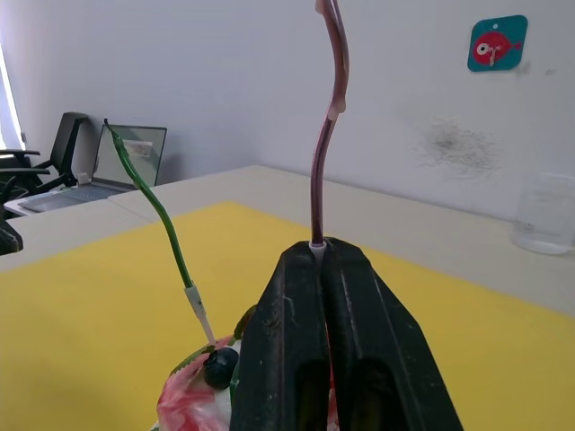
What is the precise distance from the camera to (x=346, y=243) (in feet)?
0.291

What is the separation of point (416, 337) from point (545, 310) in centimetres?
34.9

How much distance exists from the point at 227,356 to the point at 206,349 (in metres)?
0.011

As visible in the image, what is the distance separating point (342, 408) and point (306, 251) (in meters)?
0.035

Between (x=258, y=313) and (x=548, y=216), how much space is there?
0.543m

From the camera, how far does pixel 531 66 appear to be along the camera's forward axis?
517mm

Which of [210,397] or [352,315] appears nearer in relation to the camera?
[352,315]

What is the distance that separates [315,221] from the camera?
9.5 centimetres

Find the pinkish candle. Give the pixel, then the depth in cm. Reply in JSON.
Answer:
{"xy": [325, 126], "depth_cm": 9.1}

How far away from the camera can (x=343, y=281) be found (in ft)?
0.238

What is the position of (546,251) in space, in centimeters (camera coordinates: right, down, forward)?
(34.6, 4.9, 45.7)

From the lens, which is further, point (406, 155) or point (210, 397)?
point (406, 155)

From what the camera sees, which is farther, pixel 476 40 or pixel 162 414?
pixel 476 40

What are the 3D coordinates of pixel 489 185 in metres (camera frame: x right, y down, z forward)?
(0.348, -0.050, 0.591)

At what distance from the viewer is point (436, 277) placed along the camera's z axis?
372 millimetres

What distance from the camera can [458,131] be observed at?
0.606 meters

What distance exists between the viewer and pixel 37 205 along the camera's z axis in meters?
1.152

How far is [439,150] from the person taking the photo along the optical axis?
0.634 metres
